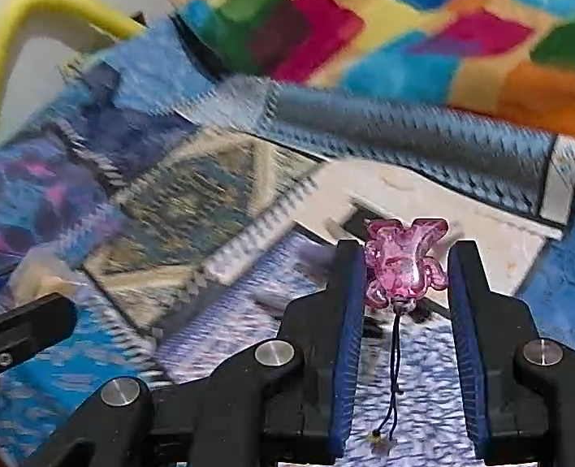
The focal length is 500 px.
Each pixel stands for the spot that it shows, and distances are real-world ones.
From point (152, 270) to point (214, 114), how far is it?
34.2 cm

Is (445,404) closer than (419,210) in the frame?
Yes

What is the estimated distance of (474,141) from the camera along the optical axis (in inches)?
17.58

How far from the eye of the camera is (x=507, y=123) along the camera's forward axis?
0.430 m

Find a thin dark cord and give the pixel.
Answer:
(393, 378)

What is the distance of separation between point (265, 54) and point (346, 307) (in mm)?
638

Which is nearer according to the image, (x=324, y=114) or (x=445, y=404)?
(x=445, y=404)

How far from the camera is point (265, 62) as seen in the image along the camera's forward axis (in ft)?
2.232

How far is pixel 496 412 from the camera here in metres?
0.068

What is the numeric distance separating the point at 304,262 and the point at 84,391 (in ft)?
0.700

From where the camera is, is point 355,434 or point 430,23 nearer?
point 355,434

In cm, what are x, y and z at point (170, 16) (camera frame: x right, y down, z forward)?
(-21.5, -35.8, 79.2)

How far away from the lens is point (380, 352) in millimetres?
337

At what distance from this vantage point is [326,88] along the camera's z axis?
23.35 inches

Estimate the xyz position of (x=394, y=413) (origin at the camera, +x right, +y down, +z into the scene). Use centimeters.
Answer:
(6.3, 11.9, 30.7)

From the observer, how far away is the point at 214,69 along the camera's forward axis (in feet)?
2.536

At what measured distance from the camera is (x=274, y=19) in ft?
2.188

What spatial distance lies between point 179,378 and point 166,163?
0.258 meters
